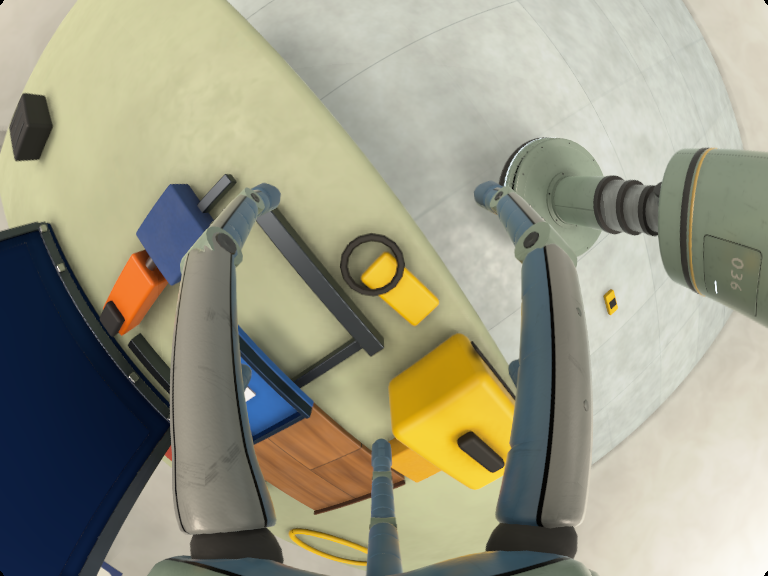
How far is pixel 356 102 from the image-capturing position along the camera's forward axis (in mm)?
924

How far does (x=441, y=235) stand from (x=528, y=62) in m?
0.90

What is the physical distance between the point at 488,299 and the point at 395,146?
29.05 inches

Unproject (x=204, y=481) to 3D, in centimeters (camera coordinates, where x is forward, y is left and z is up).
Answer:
(2.8, 2.5, -2.7)

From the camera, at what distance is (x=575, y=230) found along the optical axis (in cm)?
83.1

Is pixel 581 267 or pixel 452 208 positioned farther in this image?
pixel 581 267

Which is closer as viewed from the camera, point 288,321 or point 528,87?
point 288,321

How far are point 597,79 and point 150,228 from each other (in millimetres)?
1750

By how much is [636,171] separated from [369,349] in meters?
1.64

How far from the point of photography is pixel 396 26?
81.5cm

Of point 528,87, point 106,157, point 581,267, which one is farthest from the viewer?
point 581,267

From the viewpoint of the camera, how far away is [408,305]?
0.37m

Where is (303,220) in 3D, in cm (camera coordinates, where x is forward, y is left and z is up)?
(34.6, 10.1, 8.5)

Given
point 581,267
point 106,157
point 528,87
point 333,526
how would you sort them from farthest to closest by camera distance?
point 581,267
point 528,87
point 333,526
point 106,157

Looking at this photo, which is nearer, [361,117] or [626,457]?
[361,117]

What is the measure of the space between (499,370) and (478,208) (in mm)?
803

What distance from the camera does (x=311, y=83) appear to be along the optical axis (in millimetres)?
889

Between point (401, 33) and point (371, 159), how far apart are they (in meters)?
0.57

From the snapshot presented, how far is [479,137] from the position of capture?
3.207 ft

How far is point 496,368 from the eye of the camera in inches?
16.78

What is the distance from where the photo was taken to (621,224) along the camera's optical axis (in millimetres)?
524

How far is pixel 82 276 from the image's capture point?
34.8 cm

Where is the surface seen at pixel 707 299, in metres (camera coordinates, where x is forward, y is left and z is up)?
(1.286, -2.700, -0.096)
